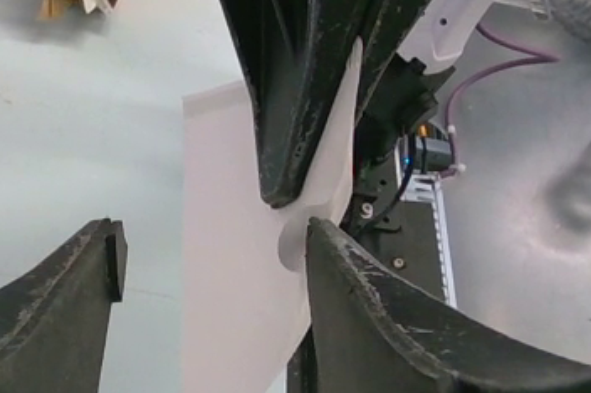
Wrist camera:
lens-to-paper at (247, 319) distance (cm): 19.1
L/R offset from the jaws to the paper at (247, 319) (cm; use signs: + is left): -1.1
